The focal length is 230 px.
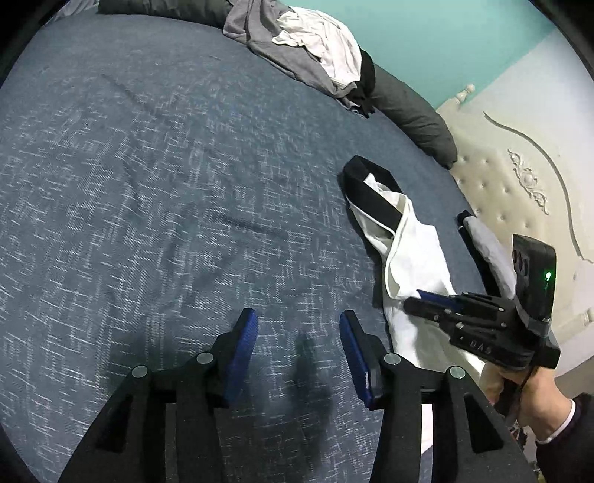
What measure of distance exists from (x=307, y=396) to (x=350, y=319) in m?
0.068

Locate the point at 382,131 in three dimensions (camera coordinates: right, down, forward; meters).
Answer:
(0.264, -0.374, 0.614)

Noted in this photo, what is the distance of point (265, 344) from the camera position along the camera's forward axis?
5.17 inches

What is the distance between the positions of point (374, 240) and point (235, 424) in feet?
0.667

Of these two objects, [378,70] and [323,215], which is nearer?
[323,215]

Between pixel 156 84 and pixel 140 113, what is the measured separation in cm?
7.2

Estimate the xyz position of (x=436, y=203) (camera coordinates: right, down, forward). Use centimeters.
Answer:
(38.8, -13.4, 55.1)

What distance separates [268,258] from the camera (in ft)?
0.535

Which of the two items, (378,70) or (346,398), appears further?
(378,70)

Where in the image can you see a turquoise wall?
[427,37]

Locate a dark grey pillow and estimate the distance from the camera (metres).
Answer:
(412,115), 0.747 metres

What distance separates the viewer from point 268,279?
0.156m

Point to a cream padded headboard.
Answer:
(520,178)

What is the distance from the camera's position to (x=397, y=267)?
195mm

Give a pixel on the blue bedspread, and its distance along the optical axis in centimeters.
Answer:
(167,186), 14.0 centimeters

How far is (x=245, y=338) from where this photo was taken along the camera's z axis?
92 millimetres

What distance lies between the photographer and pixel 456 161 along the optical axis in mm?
910

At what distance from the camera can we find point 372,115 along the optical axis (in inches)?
26.98

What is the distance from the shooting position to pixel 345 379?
0.147 meters

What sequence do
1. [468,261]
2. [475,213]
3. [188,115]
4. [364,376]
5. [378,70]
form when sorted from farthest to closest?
[475,213] > [378,70] > [468,261] > [188,115] > [364,376]

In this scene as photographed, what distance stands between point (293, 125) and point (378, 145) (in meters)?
0.292
